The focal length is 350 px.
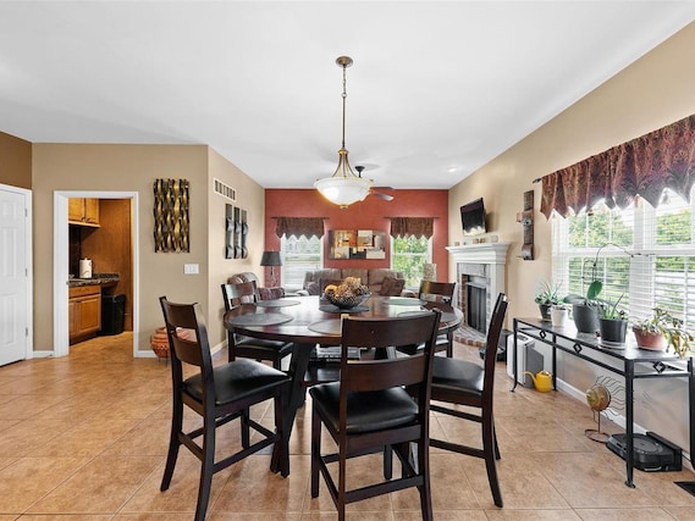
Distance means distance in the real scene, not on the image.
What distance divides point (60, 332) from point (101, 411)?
2164mm

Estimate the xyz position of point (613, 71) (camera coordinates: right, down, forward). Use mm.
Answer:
(1945, -1381, 2514)

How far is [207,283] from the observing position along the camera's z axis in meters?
4.32

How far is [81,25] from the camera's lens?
2169 millimetres

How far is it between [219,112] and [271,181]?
3.07m

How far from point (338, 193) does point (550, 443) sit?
233cm

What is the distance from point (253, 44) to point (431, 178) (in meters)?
4.36

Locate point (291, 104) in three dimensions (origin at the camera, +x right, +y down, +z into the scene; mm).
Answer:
(-500, -1409, 3206)

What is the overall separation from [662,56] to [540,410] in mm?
2594

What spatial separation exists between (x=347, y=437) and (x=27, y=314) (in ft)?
15.3

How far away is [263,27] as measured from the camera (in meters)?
2.16

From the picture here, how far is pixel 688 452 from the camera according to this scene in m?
2.01

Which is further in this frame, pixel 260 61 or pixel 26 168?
pixel 26 168

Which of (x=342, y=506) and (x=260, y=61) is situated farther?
(x=260, y=61)

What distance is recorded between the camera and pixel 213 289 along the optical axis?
449cm

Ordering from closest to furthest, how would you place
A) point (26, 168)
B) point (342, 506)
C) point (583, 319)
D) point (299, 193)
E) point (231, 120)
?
point (342, 506), point (583, 319), point (231, 120), point (26, 168), point (299, 193)

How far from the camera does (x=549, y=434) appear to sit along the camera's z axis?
2.39 meters

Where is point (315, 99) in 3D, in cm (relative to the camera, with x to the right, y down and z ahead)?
(-27, -140, 309)

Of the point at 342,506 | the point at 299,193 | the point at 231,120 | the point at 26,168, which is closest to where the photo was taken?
the point at 342,506

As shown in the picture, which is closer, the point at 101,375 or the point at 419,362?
the point at 419,362

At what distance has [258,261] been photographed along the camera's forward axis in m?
6.81

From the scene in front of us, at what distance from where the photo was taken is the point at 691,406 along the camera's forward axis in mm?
1886

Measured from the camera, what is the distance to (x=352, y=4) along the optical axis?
195cm
